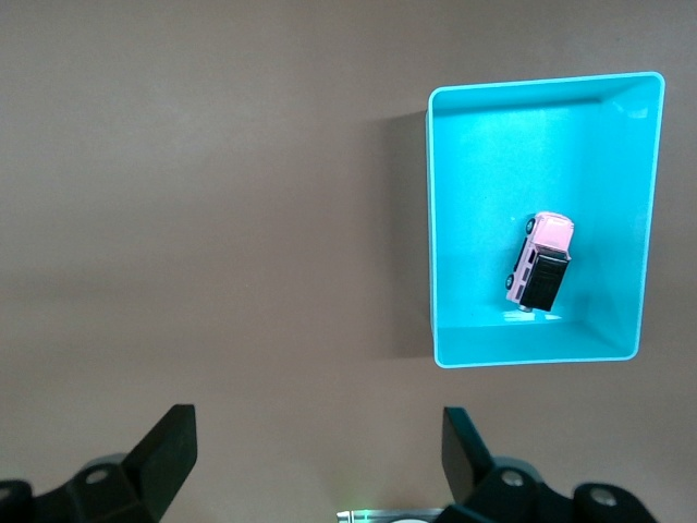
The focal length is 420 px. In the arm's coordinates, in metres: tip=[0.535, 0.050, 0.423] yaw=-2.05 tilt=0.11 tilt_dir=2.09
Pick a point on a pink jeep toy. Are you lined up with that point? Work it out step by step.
Pink jeep toy: pixel (534, 283)
Where the gripper would land: (356, 249)
Offset right in the picture ≈ 0.210 m
Offset up in the picture ≈ -0.036 m
Picture right, in the arm's axes = (cos(yaw), sin(yaw)) = (cos(-2.05), sin(-2.05)) = (-0.461, -0.887)
Picture up, in the arm's axes = (-sin(yaw), cos(yaw)) = (0.887, -0.461)
Move = offset right × picture right + offset up × picture up = 0.210 × (-0.461, -0.887) + (-0.036) × (0.887, -0.461) = (-0.129, -0.170) m
Goal = tip + move = (0.535, 0.050) + (-0.129, -0.170) = (0.406, -0.120) m
Distance to move = √((-0.129)² + (-0.170)²) = 0.213 m
Lined up (within 0.02 m)? 0.213 ≥ 0.02, so no
